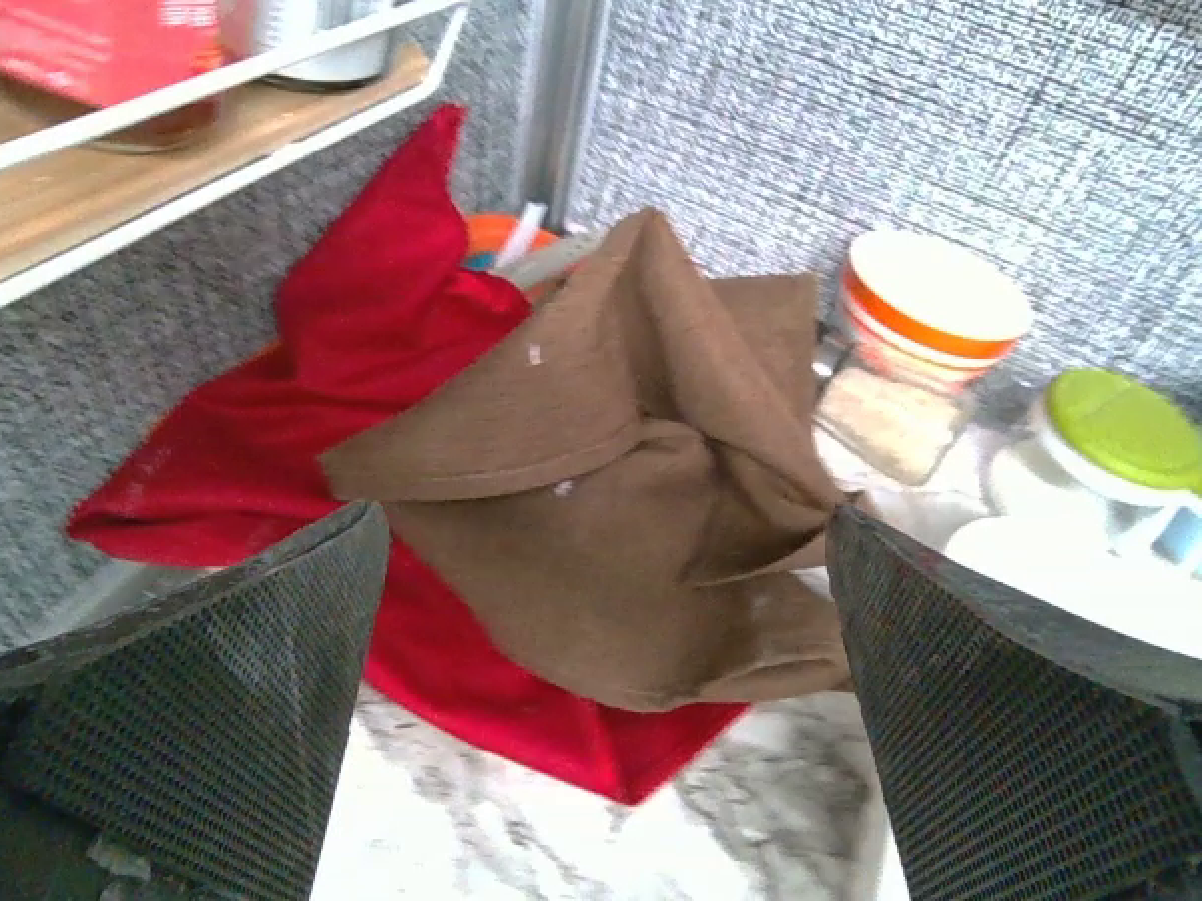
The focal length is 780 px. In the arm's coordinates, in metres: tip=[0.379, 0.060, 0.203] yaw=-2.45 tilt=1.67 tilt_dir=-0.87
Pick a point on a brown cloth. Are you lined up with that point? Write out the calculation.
Brown cloth: pixel (614, 483)
Spot straight below the gripper: (498, 851)
Offset right in the picture ≈ 0.033 m
Offset up in the picture ≈ 0.129 m
Picture right, in the arm's axes = (cos(yaw), sin(yaw)) = (cos(-2.45), sin(-2.45)) = (-0.770, -0.638)
Picture up, in the arm's axes = (-sin(yaw), cos(yaw)) = (0.638, -0.770)
Move = offset right · picture right + offset up · picture up = 0.033 · (-0.770, -0.638) + 0.129 · (0.638, -0.770) = (0.057, -0.120) m
Goal = tip + move = (0.379, 0.060) + (0.057, -0.120) = (0.436, -0.060) m
Length of the move = √(0.057² + (-0.120)²) = 0.133 m
Lined up (within 0.02 m)? 0.133 ≥ 0.02, so no
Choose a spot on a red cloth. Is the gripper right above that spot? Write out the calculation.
Red cloth: pixel (383, 317)
Spot straight below the gripper: (498, 851)
Offset right in the picture ≈ -0.090 m
Offset up in the picture ≈ 0.249 m
Picture right, in the arm's axes = (cos(yaw), sin(yaw)) = (cos(-2.45), sin(-2.45)) = (-0.770, -0.638)
Picture up, in the arm's axes = (-sin(yaw), cos(yaw)) = (0.638, -0.770)
Move = offset right · picture right + offset up · picture up = -0.090 · (-0.770, -0.638) + 0.249 · (0.638, -0.770) = (0.228, -0.134) m
Goal = tip + move = (0.379, 0.060) + (0.228, -0.134) = (0.607, -0.074) m
Length of the move = √(0.228² + (-0.134)²) = 0.264 m
Lined up (within 0.02 m)? 0.264 ≥ 0.02, so no
